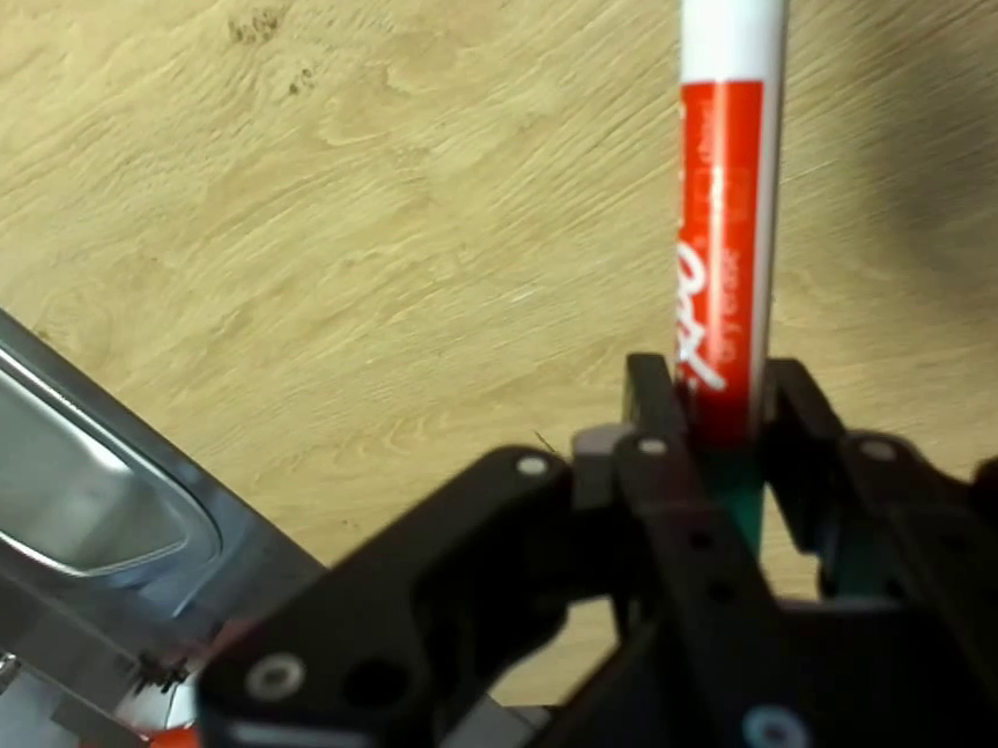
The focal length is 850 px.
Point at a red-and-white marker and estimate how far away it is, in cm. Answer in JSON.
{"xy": [731, 0], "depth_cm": 13.2}
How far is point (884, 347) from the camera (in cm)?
35.1
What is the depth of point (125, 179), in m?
0.413
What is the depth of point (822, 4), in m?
0.264
